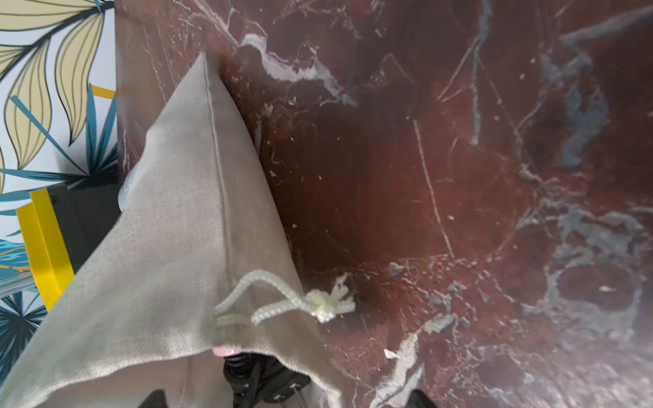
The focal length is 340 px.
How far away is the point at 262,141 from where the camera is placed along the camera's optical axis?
0.253 m

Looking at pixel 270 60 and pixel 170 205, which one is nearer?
pixel 170 205

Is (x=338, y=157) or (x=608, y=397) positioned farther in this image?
(x=338, y=157)

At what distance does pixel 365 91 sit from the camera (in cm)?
17.7

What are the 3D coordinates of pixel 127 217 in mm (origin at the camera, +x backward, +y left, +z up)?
(-166, 106, -6)

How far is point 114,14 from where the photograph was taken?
0.466 meters

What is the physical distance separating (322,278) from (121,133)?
51.7cm

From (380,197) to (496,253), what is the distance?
0.059 m

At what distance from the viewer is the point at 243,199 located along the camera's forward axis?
171 mm

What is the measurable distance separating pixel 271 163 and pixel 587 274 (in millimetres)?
187

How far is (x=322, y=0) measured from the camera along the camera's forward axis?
18.3cm

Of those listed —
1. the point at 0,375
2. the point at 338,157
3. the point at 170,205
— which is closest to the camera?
the point at 170,205

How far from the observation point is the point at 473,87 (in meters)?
0.141

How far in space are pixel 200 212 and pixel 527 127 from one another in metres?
0.136

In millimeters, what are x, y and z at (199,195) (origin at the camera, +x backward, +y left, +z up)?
(-162, 64, 4)

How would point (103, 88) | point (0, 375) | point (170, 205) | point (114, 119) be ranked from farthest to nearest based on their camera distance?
point (0, 375) > point (114, 119) > point (103, 88) > point (170, 205)

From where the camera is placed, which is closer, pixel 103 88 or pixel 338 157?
pixel 338 157

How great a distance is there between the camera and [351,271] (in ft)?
0.708

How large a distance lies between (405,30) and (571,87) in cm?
6.6

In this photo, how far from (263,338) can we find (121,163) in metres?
0.647

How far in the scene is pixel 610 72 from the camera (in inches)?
4.47

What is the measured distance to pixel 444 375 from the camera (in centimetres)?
18.3

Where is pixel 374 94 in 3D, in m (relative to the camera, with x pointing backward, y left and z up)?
(-0.173, -0.022, 0.050)
